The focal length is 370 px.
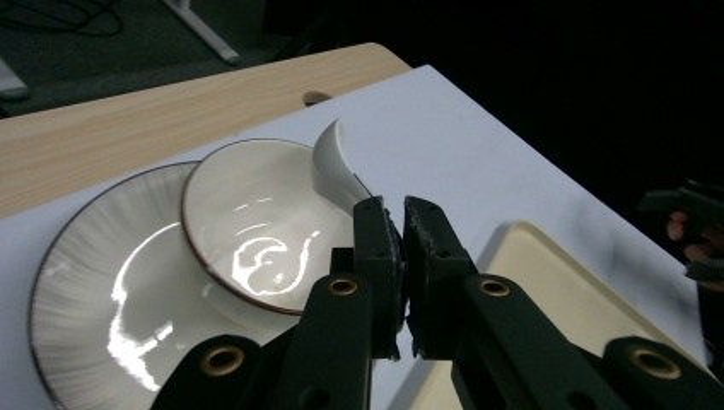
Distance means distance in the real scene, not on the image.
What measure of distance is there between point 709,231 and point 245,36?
1.879m

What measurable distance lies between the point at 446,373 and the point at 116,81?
5.048ft

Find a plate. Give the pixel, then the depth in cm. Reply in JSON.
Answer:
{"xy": [105, 282], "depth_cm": 19.7}

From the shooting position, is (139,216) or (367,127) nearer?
(139,216)

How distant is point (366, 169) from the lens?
0.378 metres

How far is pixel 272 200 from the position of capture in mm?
244

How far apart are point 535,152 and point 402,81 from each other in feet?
0.773

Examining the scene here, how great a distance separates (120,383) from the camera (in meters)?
0.173

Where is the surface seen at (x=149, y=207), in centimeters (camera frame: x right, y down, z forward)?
(-13.1, 0.1, 22.7)

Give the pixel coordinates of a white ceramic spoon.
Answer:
[337,166]

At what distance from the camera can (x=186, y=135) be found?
32.2 centimetres

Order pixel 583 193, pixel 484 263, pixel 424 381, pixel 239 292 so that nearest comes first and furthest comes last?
1. pixel 239 292
2. pixel 424 381
3. pixel 484 263
4. pixel 583 193

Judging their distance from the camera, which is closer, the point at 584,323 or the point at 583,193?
the point at 584,323

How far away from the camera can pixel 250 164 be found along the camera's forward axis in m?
0.224

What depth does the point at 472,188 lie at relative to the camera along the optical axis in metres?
0.438

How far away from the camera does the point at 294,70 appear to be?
18.30 inches

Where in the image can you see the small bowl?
[258, 231]

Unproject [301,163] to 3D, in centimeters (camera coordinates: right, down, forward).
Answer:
(-3.9, -2.7, 23.9)

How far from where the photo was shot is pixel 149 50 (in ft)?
4.938

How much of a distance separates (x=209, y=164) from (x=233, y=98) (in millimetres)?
212
